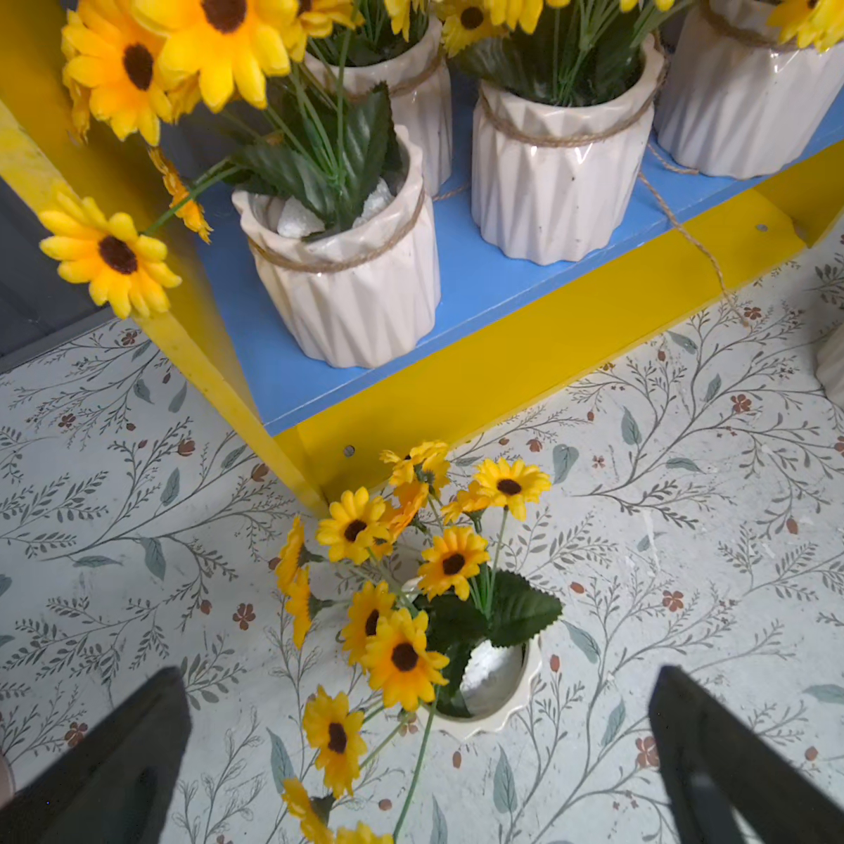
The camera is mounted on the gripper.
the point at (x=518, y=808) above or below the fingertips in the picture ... Below.
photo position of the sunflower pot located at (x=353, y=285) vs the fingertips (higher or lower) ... Higher.
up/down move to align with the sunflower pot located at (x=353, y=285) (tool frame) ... 4.5 cm up.
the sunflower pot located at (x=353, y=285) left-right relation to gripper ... Left.
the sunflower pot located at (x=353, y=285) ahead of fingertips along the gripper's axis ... 14.4 cm.
